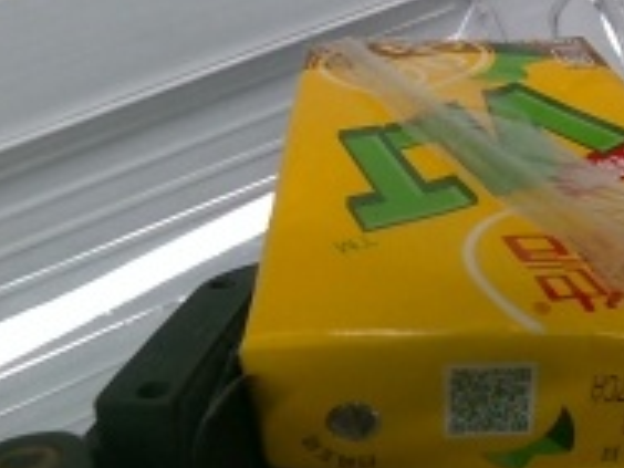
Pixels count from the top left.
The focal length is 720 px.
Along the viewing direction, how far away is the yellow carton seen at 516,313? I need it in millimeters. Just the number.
73

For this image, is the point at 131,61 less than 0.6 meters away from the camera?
yep

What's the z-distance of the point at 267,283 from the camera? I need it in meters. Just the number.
0.08

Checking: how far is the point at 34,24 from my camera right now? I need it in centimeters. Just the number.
23

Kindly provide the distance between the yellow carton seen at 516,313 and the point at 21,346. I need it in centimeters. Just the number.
18

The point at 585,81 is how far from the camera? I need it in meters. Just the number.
0.14

